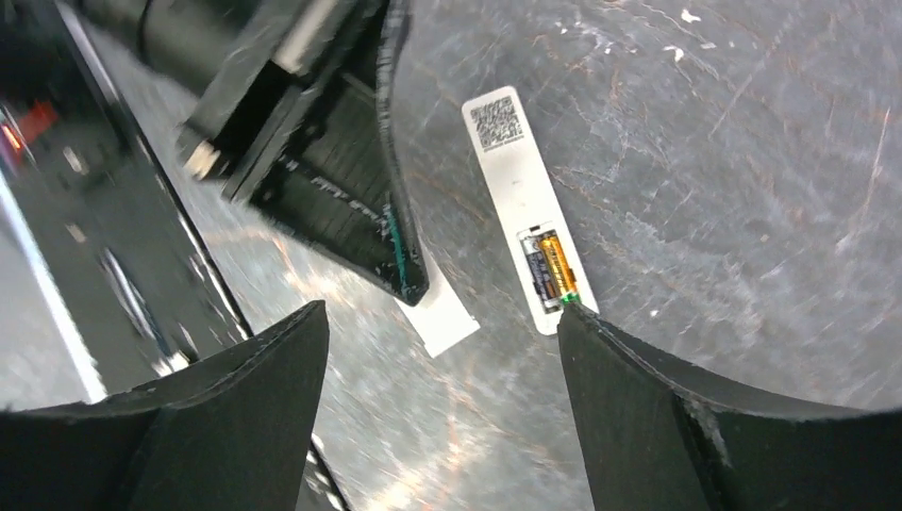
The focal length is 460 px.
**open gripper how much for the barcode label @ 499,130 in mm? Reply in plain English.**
That'd be about 25 mm.

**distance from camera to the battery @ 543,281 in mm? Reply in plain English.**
264 mm from the camera.

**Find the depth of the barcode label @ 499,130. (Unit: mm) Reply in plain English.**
That's 275 mm.

